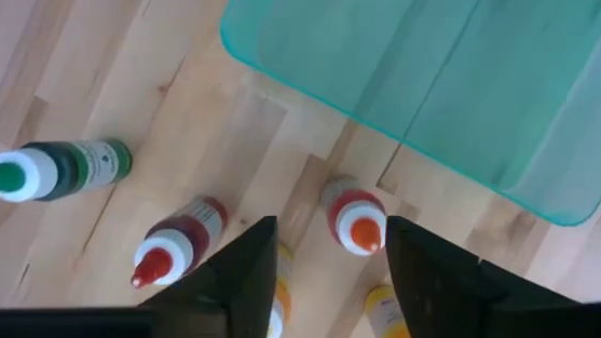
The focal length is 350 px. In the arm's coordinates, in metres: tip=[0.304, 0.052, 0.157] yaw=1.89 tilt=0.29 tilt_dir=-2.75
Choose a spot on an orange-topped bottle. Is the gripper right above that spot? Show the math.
Orange-topped bottle: at (356, 215)
Spot straight below the gripper: (323, 184)
Error right in the image ≈ 0.014 m
Error up in the image ≈ -0.007 m
Image right, in the arm's axes = (cos(yaw), sin(yaw)) = (cos(1.89), sin(1.89)) = (-0.314, 0.949)
Image up, in the arm's axes = (-sin(yaw), cos(yaw)) = (-0.949, -0.314)
Move = error right × image right + error up × image up = 0.014 × (-0.314, 0.949) + (-0.007) × (-0.949, -0.314) = (0.002, 0.015) m
New position = tip + move = (0.304, 0.052) + (0.002, 0.015) = (0.306, 0.067) m
Length of the move = √(0.002² + 0.015²) = 0.015 m
Lined up (within 0.02 m)? 0.015 < 0.02, so yes
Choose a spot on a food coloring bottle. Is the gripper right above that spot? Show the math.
Food coloring bottle: at (46, 171)
Spot straight below the gripper: (323, 184)
Error right in the image ≈ -0.150 m
Error up in the image ≈ 0.015 m
Image right, in the arm's axes = (cos(yaw), sin(yaw)) = (cos(1.89), sin(1.89)) = (-0.314, 0.949)
Image up, in the arm's axes = (-sin(yaw), cos(yaw)) = (-0.949, -0.314)
Move = error right × image right + error up × image up = -0.150 × (-0.314, 0.949) + 0.015 × (-0.949, -0.314) = (0.033, -0.147) m
New position = tip + move = (0.304, 0.052) + (0.033, -0.147) = (0.337, -0.095) m
Length of the move = √(0.033² + (-0.147)²) = 0.151 m
Lined up (within 0.02 m)? 0.151 ≥ 0.02, so no
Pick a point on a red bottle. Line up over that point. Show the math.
Red bottle: at (174, 246)
Spot straight below the gripper: (323, 184)
Error right in the image ≈ -0.082 m
Error up in the image ≈ -0.024 m
Image right, in the arm's axes = (cos(yaw), sin(yaw)) = (cos(1.89), sin(1.89)) = (-0.314, 0.949)
Image up, in the arm's axes = (-sin(yaw), cos(yaw)) = (-0.949, -0.314)
Move = error right × image right + error up × image up = -0.082 × (-0.314, 0.949) + (-0.024) × (-0.949, -0.314) = (0.049, -0.070) m
New position = tip + move = (0.304, 0.052) + (0.049, -0.070) = (0.353, -0.018) m
Length of the move = √(0.049² + (-0.070)²) = 0.085 m
Lined up before moving (within 0.02 m)? 0.085 ≥ 0.02, so no
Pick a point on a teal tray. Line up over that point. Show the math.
Teal tray: at (495, 70)
Spot straight below the gripper: (323, 184)
Error right in the image ≈ 0.132 m
Error up in the image ≈ 0.089 m
Image right, in the arm's axes = (cos(yaw), sin(yaw)) = (cos(1.89), sin(1.89)) = (-0.314, 0.949)
Image up, in the arm's axes = (-sin(yaw), cos(yaw)) = (-0.949, -0.314)
Move = error right × image right + error up × image up = 0.132 × (-0.314, 0.949) + 0.089 × (-0.949, -0.314) = (-0.126, 0.097) m
New position = tip + move = (0.304, 0.052) + (-0.126, 0.097) = (0.178, 0.149) m
Length of the move = √((-0.126)² + 0.097²) = 0.159 m
Lined up before moving (within 0.02 m)? 0.159 ≥ 0.02, so no
